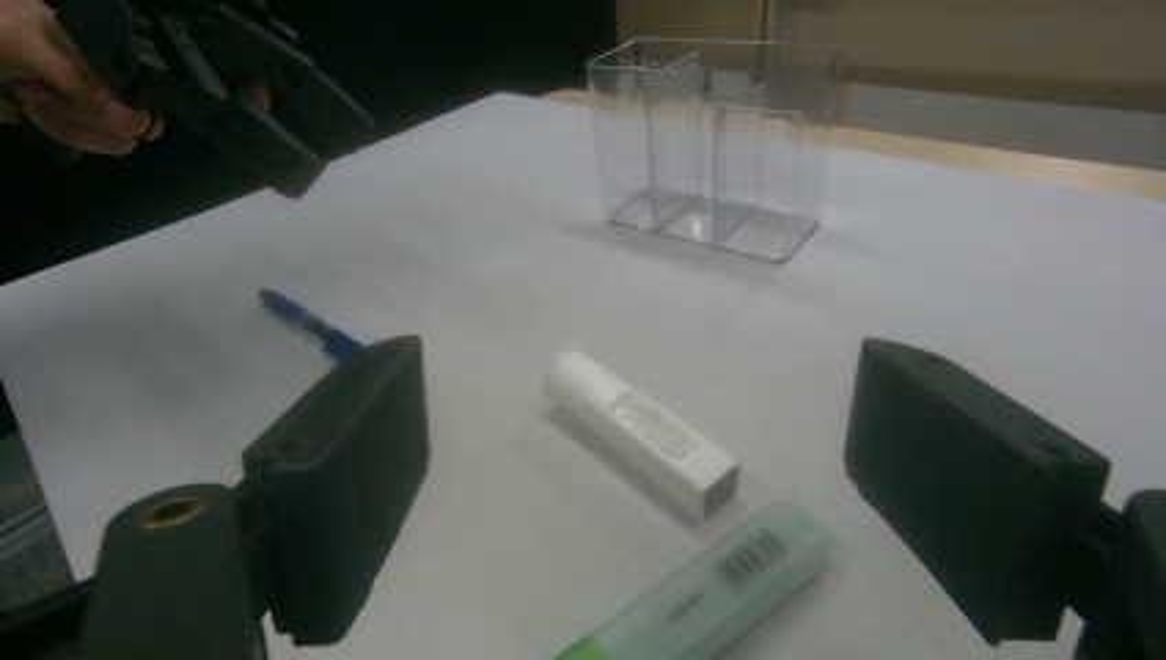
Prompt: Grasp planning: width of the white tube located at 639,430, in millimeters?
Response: 24 millimeters.

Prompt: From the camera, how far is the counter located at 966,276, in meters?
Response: 0.307 meters.

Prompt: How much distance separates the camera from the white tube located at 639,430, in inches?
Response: 8.7 inches.

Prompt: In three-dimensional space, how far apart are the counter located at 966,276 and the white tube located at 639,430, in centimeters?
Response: 20.7 centimeters.

